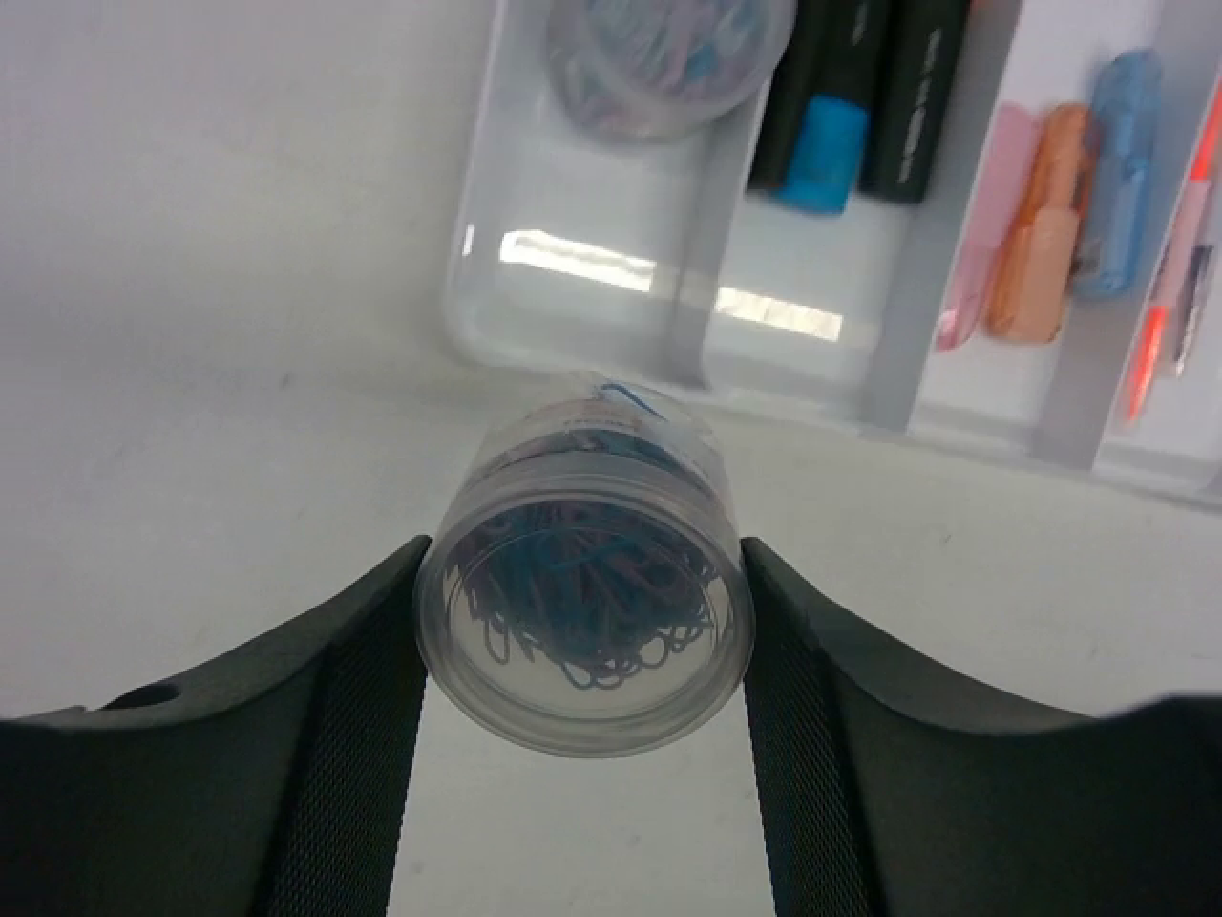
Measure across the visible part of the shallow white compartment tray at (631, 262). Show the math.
Real size ≈ 24.6 cm
Opposite edges: (455, 251), (1159, 251)
Size in the image = 1159 − 455 = 704 px
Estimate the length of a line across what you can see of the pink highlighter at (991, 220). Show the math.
Real size ≈ 8.5 cm
Opposite edges: (956, 347), (1023, 107)
Size in the image = √((1023 − 956)² + (347 − 107)²) = 249 px
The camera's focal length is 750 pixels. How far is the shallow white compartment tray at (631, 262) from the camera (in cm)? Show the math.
Distance = focal length × real size / size in the image = 750 × 24.6 / 704 = 26.2 cm
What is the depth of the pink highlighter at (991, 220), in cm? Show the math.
Distance = focal length × real size / size in the image = 750 × 8.5 / 249 = 25.6 cm
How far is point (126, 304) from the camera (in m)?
0.22
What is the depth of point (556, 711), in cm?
12.8
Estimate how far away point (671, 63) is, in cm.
20.2
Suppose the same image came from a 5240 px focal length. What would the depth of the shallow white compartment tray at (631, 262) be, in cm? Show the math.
Distance = focal length × real size / size in the image = 5240 × 24.6 / 704 = 183.1 cm
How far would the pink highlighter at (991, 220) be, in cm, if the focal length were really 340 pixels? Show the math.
Distance = focal length × real size / size in the image = 340 × 8.5 / 249 = 11.6 cm
